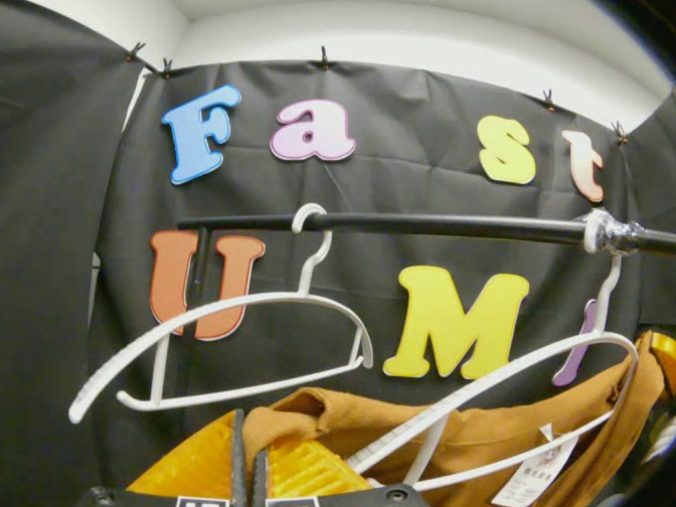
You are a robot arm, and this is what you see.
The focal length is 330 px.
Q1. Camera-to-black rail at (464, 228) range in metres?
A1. Looks like 0.210 m.

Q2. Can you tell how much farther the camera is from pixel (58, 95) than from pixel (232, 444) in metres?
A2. Something like 0.400 m.

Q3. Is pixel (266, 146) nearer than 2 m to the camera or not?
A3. Yes

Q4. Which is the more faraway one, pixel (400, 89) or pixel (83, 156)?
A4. Pixel (400, 89) is more distant.

